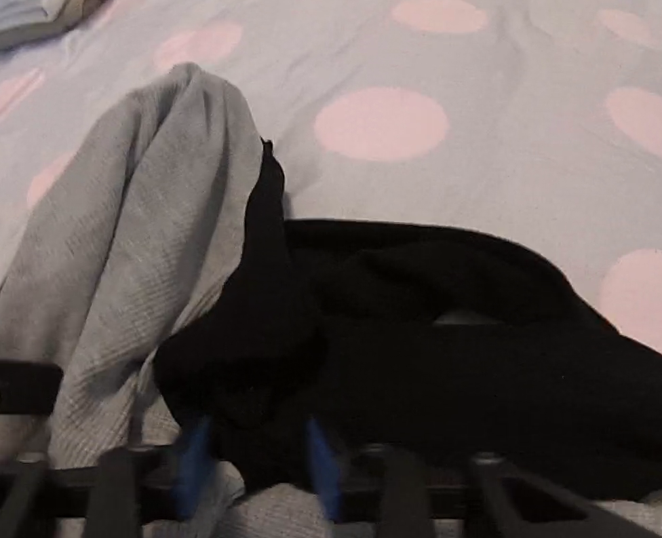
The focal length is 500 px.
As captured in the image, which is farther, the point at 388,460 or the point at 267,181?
the point at 267,181

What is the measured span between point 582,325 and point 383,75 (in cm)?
20.7

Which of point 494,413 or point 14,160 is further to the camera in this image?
point 14,160

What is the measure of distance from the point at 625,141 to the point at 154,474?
298 mm

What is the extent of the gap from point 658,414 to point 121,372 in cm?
16.7

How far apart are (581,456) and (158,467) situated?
0.12 m

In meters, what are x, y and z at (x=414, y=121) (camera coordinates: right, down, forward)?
(0.049, -0.083, 0.278)

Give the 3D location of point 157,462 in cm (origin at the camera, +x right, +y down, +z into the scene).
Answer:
(-3.2, 3.6, 8.6)

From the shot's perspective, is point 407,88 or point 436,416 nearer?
point 436,416

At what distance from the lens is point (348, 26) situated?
1.157 ft

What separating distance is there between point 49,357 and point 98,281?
33mm

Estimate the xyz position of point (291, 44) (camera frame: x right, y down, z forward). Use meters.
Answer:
(-0.024, -0.163, 0.342)

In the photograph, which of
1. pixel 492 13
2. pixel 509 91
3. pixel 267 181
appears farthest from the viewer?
pixel 492 13

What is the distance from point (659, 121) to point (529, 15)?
5.78 inches

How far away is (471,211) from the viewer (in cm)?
23.5

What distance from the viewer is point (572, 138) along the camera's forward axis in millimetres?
263

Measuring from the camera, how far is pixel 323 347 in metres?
0.15

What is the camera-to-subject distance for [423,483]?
81 mm

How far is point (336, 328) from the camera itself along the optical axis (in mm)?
161

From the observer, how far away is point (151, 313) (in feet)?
0.51

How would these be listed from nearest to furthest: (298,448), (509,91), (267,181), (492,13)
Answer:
1. (298,448)
2. (267,181)
3. (509,91)
4. (492,13)

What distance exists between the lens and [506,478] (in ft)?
0.27

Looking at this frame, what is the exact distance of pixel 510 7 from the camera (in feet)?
1.20
